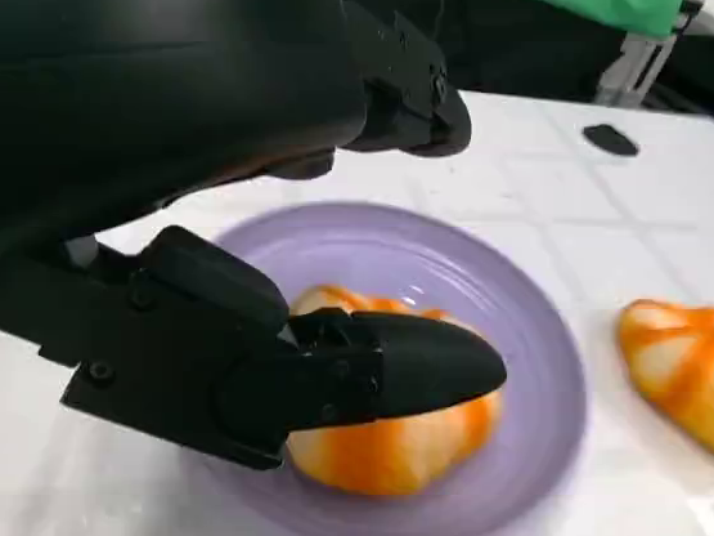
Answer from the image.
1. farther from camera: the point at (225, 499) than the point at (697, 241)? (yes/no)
No
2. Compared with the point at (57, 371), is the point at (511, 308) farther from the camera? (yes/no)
Yes
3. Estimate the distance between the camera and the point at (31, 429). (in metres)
About 0.202 m
